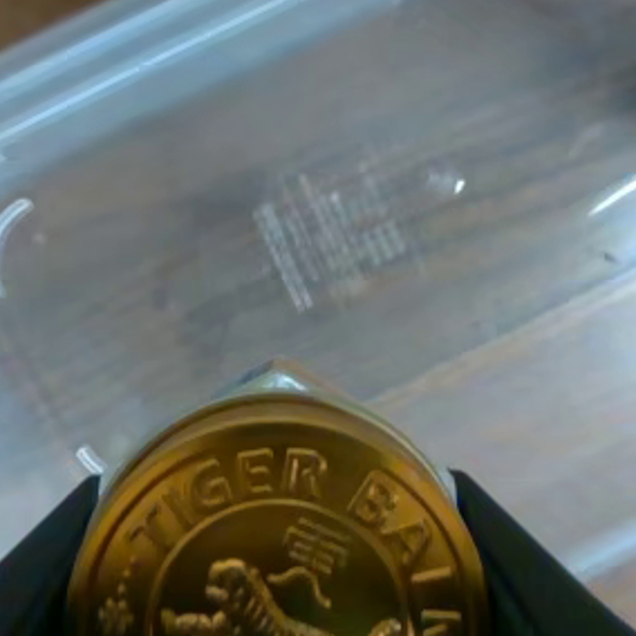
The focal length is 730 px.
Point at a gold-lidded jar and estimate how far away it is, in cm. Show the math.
Location: (278, 545)
Endpoints: (97, 508), (455, 508)
Apparent size = 455 - 97 = 358 px
Actual size ~ 3.6 cm
Depth = focal length * actual size / apparent size = 730 * 3.6 / 358 = 7.3 cm
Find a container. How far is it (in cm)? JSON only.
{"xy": [343, 160], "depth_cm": 23.2}
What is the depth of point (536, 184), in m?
0.237
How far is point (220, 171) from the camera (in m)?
0.230
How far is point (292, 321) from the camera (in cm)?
23.7
